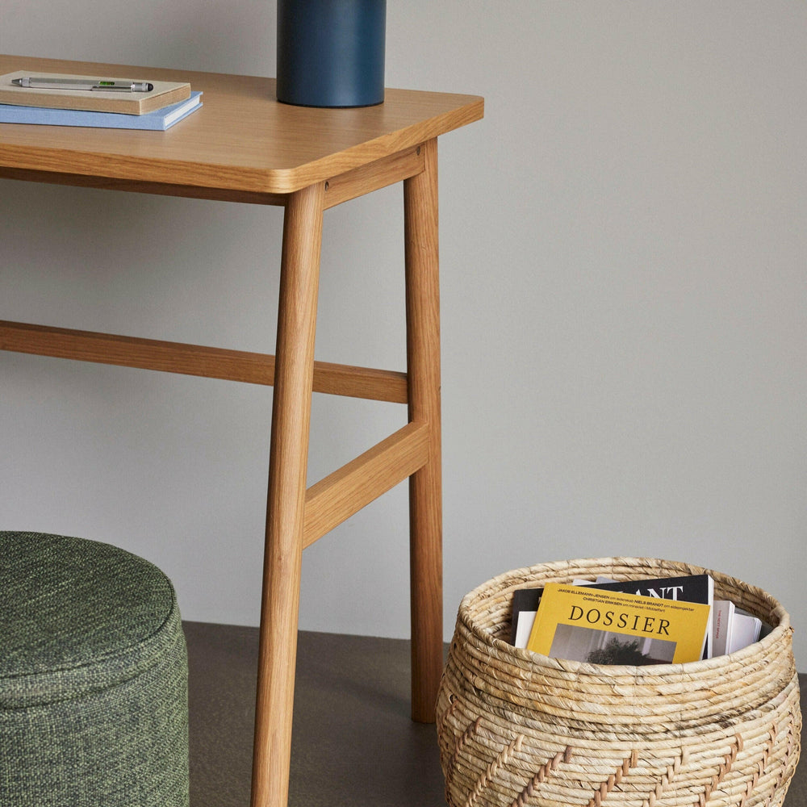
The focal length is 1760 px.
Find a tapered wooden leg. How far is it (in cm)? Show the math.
Position in the image: (424, 414)
Edge pixels: (424, 148), (428, 721)
Apparent size = sqrt((428 - 424)^2 + (721 - 148)^2) = 573 px
True size ≈ 69.0 cm
Depth = focal length * true size / apparent size = 1760 * 69.0 / 573 = 211.9 cm
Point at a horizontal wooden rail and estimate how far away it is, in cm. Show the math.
Position in the image: (364, 479)
Edge pixels: (303, 531), (428, 429)
Apparent size = sqrt((428 - 303)^2 + (531 - 429)^2) = 161 px
True size ≈ 17.9 cm
Depth = focal length * true size / apparent size = 1760 * 17.9 / 161 = 195.7 cm
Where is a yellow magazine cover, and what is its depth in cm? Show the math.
Position in the image: (617, 626)
Edge pixels: (535, 621), (704, 633)
Apparent size = sqrt((704 - 535)^2 + (633 - 621)^2) = 169 px
True size ≈ 18.4 cm
Depth = focal length * true size / apparent size = 1760 * 18.4 / 169 = 191.6 cm
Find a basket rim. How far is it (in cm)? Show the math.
Position in the image: (621, 669)
Edge pixels: (457, 616), (791, 628)
Apparent size = sqrt((791 - 457)^2 + (628 - 616)^2) = 334 px
True size ≈ 34.5 cm
Depth = focal length * true size / apparent size = 1760 * 34.5 / 334 = 181.8 cm
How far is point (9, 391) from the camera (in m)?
2.523
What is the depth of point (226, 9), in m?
2.321
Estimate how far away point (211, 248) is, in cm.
239.4
